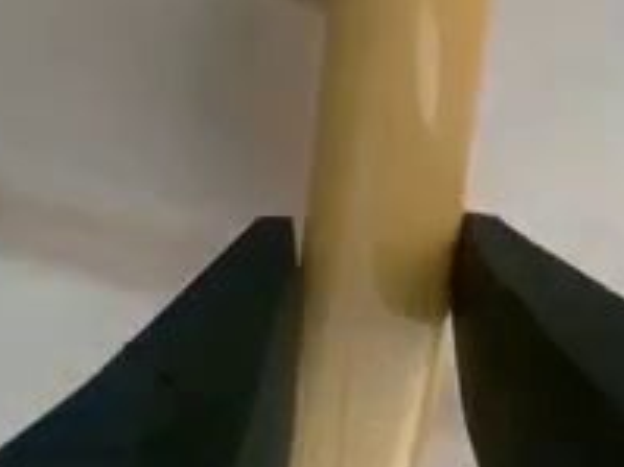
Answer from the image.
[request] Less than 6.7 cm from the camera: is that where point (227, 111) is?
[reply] No.
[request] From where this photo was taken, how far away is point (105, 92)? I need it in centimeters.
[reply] Somewhere near 11.1 cm.
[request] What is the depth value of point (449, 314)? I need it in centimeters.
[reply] About 10.8 cm.
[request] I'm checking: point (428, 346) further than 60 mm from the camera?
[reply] Yes.
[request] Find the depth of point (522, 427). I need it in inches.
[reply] Estimated at 3.4 in.
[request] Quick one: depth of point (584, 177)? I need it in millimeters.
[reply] The camera is 131 mm from point (584, 177).
